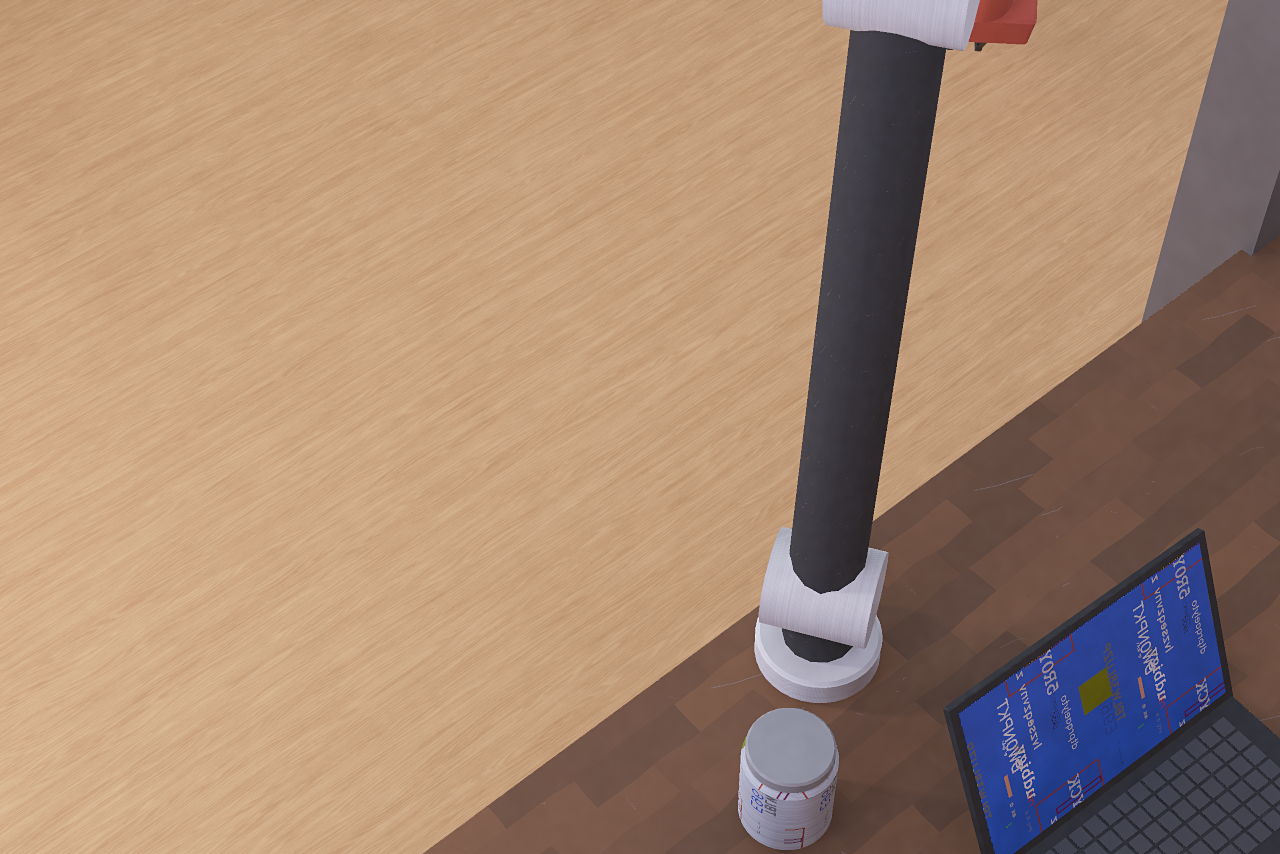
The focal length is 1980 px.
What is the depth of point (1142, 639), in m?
1.799
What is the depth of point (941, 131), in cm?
350.3
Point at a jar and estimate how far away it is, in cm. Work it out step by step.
Location: (787, 779)
Endpoints: (740, 776), (835, 781)
Size in pixels = sqrt((835 - 740)^2 + (781 - 776)^2) = 95 px
True size: about 8.3 cm
Distance from the camera = focal length * true size / size in pixels = 1980 * 8.3 / 95 = 173.0 cm
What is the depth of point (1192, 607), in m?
1.826
